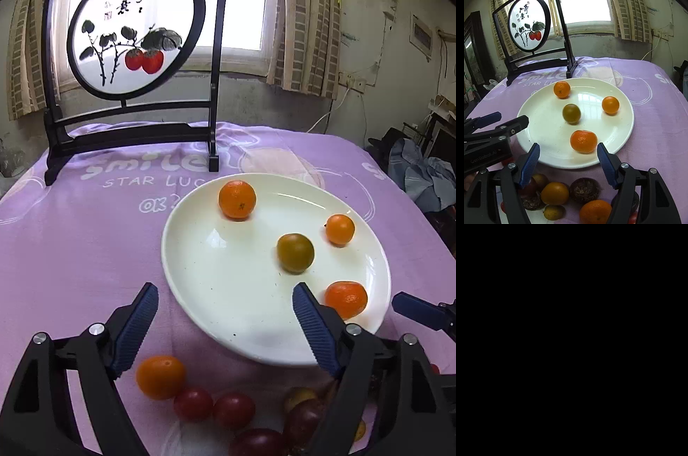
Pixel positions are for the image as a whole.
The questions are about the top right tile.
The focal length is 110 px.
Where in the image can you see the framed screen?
(529, 29)

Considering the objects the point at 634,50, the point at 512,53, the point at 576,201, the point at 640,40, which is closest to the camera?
the point at 576,201

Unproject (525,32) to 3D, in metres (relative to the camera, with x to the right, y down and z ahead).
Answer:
(-0.212, -0.357, 0.334)

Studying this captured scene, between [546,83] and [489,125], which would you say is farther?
[546,83]

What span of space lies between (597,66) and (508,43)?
108.6 centimetres

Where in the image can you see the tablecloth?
(663, 120)

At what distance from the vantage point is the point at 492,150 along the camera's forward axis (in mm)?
67

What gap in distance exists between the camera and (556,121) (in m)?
0.235

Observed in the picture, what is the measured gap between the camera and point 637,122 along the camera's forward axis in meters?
0.202

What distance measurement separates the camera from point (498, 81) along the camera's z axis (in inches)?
47.21

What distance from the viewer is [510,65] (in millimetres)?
455

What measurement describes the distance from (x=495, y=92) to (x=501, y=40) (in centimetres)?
28.4

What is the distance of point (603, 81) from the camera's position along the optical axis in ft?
0.913

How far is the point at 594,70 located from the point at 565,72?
0.122 metres

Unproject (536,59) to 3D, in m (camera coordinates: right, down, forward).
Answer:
(-0.435, -0.615, 1.051)

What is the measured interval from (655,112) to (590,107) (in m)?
0.167

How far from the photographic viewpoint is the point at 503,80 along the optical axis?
50.3 centimetres

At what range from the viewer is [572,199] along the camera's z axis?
12.0 cm

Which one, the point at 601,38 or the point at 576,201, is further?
the point at 601,38
